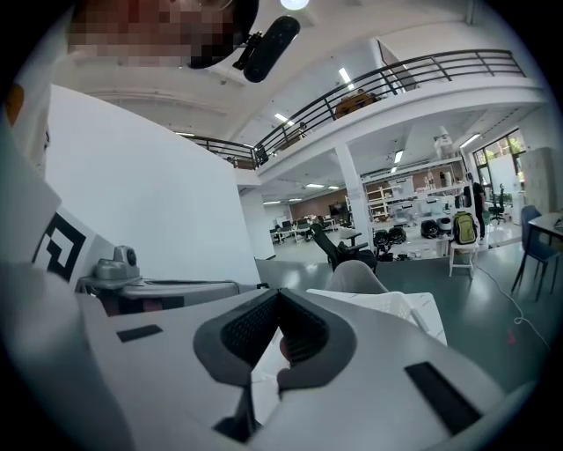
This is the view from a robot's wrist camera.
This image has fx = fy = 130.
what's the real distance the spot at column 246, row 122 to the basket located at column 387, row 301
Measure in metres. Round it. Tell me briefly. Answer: About 5.8 m apart.
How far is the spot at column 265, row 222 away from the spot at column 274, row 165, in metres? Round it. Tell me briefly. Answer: Around 2.7 m, point to point.
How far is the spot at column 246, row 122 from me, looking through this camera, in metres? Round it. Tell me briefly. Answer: Close to 4.2 m.
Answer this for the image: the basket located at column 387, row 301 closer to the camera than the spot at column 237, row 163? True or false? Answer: true
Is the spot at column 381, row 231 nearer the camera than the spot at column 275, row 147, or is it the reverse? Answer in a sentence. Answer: I'd say the spot at column 381, row 231.
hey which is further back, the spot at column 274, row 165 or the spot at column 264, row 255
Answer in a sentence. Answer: I think the spot at column 264, row 255.
